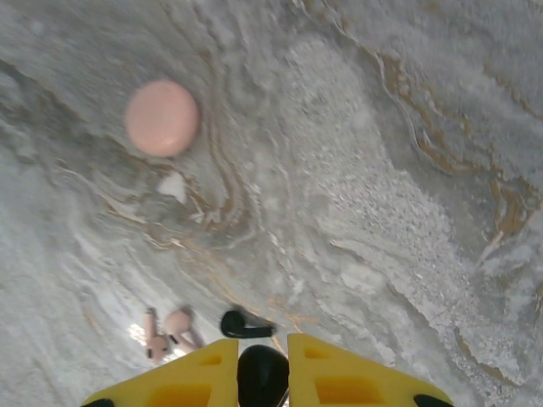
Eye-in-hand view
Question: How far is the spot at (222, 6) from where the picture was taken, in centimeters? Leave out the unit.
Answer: 25.6

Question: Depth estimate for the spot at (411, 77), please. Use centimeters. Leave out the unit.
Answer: 22.3

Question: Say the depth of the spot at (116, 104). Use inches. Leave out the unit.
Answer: 10.7

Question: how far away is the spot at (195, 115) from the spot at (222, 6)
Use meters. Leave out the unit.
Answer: 0.079

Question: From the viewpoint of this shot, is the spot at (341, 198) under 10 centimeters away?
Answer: No.

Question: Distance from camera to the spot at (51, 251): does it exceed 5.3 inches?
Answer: Yes.

